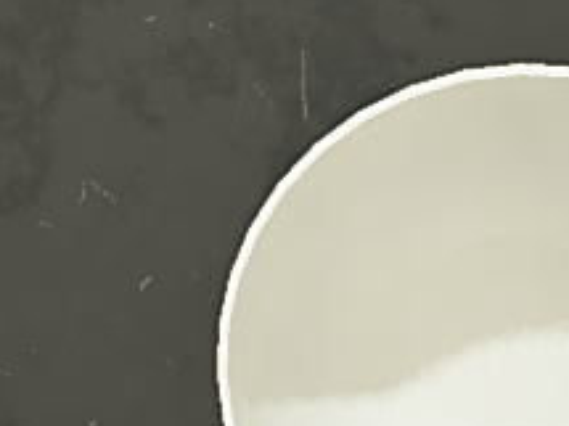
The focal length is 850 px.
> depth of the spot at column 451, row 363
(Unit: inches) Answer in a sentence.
The z-distance from the camera to the spot at column 451, row 363 is 12.9 in.
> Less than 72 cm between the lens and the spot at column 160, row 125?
Yep
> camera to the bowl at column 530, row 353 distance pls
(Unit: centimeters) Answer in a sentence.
The bowl at column 530, row 353 has a depth from the camera of 31.9 cm.
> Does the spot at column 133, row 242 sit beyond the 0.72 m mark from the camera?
Nope
